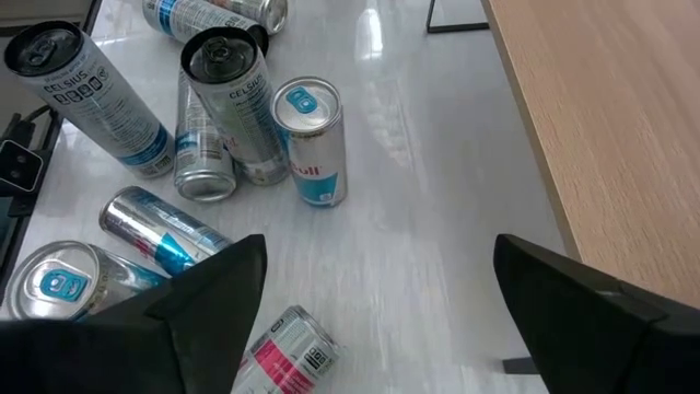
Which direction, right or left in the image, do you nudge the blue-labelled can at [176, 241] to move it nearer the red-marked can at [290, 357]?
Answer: right
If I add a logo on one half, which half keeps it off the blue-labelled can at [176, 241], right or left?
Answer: right
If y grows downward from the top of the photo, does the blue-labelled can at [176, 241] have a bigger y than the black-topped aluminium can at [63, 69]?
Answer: yes
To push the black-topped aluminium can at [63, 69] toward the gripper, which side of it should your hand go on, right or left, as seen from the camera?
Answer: left
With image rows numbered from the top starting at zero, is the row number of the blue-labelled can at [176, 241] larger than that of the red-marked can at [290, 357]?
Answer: no
